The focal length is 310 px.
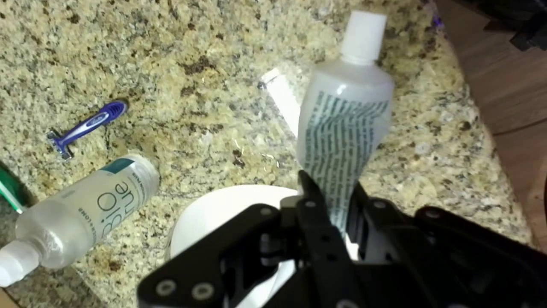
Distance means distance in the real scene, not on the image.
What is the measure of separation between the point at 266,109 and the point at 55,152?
0.281 metres

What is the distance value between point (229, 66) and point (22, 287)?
0.498 metres

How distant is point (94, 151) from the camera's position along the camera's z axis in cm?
36.8

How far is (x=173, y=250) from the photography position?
1.282 feet

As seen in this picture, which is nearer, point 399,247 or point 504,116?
point 399,247

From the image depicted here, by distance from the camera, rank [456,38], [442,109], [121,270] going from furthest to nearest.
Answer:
[456,38]
[121,270]
[442,109]

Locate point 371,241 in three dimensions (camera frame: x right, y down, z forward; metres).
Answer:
(0.039, 0.034, 0.124)

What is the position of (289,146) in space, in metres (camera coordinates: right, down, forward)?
(0.015, -0.009, 0.300)

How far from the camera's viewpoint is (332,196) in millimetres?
147

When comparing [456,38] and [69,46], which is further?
[456,38]

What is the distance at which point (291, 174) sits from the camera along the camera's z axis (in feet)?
1.017

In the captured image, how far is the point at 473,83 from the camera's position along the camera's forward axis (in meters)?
1.015

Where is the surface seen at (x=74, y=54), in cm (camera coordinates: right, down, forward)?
(-20.6, -10.5, 32.6)

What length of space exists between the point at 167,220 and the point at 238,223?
0.964 ft

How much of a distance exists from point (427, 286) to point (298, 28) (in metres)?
0.228

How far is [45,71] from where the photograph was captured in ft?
1.130

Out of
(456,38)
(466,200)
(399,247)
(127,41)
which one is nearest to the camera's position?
(399,247)

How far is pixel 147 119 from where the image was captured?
331 millimetres

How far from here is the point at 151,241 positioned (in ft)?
1.304

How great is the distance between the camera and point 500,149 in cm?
106.6

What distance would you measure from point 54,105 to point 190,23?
0.664 ft

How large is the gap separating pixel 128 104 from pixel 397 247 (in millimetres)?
314
